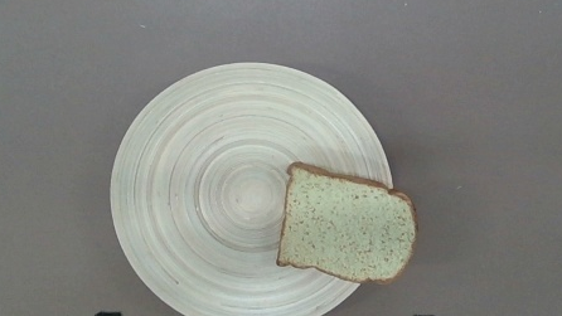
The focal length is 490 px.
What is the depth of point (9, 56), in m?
0.523
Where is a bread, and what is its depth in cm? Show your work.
Pixel: (348, 225)
Opposite edges: (285, 213), (413, 241)
Apparent size = √((413 − 285)² + (241 − 213)²) = 131 px
Real size ≈ 13.7 cm
Depth = focal length × real size ÷ apparent size = 490 × 13.7 ÷ 131 = 51.2 cm
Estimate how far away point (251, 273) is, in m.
0.554
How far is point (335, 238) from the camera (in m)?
0.516
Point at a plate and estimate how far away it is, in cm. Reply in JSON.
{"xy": [199, 178], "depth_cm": 53.9}
